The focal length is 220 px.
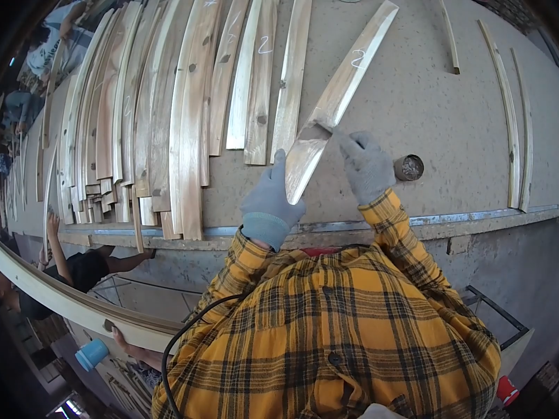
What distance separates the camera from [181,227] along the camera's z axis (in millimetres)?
482

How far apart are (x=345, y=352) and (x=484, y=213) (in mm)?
569

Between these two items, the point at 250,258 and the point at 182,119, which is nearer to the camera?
the point at 250,258

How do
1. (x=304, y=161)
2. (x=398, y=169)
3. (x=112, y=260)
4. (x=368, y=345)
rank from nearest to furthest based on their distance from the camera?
(x=368, y=345)
(x=304, y=161)
(x=398, y=169)
(x=112, y=260)

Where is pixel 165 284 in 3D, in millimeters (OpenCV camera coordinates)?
(-929, 596, 1486)

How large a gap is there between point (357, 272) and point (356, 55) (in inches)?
16.24

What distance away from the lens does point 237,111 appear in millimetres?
460

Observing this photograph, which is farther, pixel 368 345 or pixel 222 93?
pixel 222 93

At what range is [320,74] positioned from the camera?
1.409 ft

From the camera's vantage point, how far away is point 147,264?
1536mm

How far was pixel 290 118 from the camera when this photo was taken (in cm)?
44.0

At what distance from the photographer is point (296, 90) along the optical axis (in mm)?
430

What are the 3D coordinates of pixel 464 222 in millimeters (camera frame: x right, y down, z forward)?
(483, 35, 407)

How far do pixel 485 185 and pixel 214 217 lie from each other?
731 millimetres

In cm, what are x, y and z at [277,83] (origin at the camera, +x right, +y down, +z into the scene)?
(-0.7, -29.8, 44.7)

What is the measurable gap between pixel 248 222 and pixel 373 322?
0.688 feet

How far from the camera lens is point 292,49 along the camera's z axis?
41.2 centimetres

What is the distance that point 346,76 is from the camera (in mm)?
336

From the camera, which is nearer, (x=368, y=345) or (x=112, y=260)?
(x=368, y=345)

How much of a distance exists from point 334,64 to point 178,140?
41.4cm

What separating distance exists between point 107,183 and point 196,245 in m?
0.307

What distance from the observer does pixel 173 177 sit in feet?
1.522

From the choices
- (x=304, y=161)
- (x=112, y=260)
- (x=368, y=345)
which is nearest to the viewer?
(x=368, y=345)
